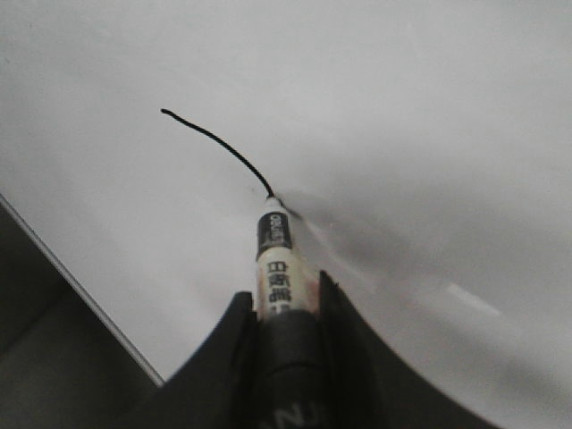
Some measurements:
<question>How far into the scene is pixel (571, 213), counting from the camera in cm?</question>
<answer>13.5 centimeters.</answer>
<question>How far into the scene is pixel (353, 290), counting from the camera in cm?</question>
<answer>20.2 centimeters.</answer>
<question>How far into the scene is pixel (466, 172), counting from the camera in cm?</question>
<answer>15.2 centimeters.</answer>
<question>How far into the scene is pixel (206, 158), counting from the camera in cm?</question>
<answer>22.4 centimeters.</answer>
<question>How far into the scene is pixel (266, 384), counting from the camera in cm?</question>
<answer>7.3 centimeters.</answer>
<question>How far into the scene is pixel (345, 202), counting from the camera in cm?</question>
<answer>18.5 centimeters.</answer>
